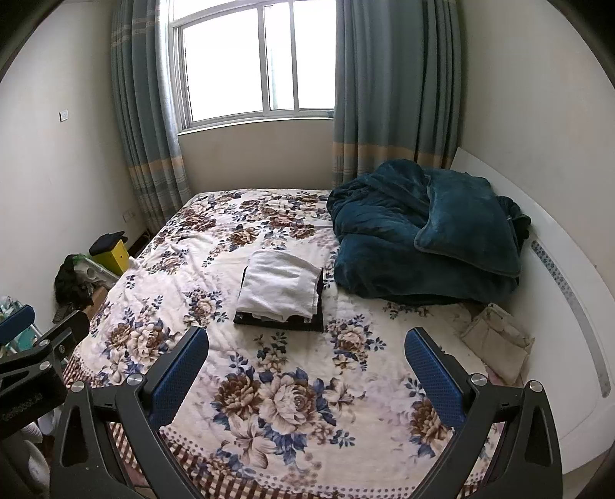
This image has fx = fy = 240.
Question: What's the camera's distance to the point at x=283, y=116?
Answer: About 1.45 metres.

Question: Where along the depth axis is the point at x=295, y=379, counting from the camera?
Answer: About 0.61 metres.

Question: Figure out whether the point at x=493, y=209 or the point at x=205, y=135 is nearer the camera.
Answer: The point at x=493, y=209.

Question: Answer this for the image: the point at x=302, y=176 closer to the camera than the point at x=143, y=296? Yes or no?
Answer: No.

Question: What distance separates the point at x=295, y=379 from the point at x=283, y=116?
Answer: About 1.60 metres.

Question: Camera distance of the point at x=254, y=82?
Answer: About 1.33 metres.

